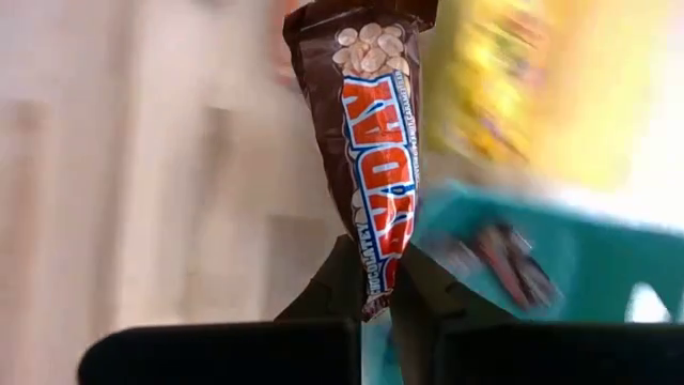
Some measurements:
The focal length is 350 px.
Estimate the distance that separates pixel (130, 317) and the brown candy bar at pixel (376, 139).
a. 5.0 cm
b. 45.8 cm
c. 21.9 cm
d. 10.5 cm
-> c. 21.9 cm
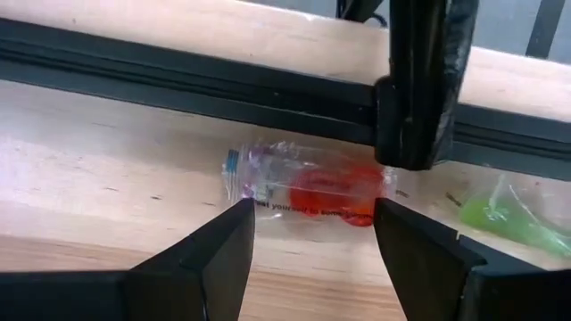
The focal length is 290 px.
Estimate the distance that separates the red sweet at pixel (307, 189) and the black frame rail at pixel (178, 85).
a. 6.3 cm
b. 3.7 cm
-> a. 6.3 cm
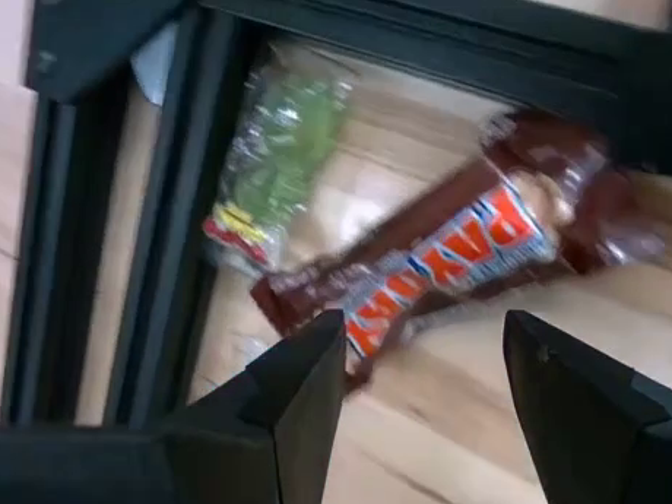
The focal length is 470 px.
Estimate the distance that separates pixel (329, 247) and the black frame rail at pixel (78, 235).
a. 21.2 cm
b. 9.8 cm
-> b. 9.8 cm
